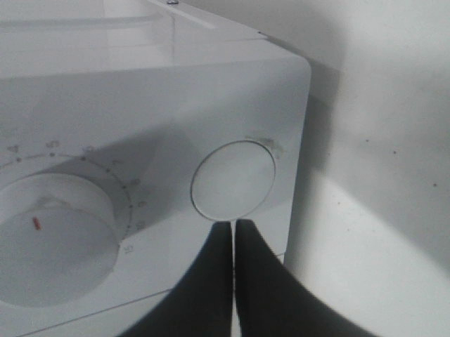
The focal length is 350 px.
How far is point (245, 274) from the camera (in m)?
0.083
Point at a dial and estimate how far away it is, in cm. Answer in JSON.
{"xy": [49, 238], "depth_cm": 9.6}
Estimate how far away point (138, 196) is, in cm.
11.9
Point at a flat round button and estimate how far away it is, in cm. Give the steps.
Pixel: (233, 175)
Endpoints: (197, 212), (268, 150)
Apparent size = √((268 - 197)² + (212 - 150)²) = 94 px
True size ≈ 3.5 cm
Distance from the camera = focal length × true size / apparent size = 350 × 3.5 / 94 = 13.0 cm
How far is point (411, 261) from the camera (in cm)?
11.3
